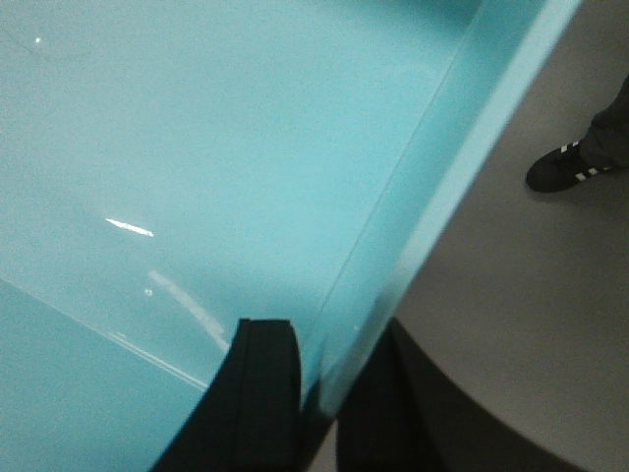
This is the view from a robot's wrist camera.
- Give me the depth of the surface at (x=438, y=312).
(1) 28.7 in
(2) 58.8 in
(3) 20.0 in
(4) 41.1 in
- (4)
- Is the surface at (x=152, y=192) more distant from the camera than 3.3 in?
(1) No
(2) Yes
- (2)
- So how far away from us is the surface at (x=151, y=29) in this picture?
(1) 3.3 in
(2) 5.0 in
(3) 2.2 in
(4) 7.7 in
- (4)
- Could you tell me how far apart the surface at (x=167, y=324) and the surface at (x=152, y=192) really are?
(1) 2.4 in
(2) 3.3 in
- (1)
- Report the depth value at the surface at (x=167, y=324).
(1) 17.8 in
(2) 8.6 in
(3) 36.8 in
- (2)
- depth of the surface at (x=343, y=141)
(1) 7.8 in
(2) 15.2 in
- (1)
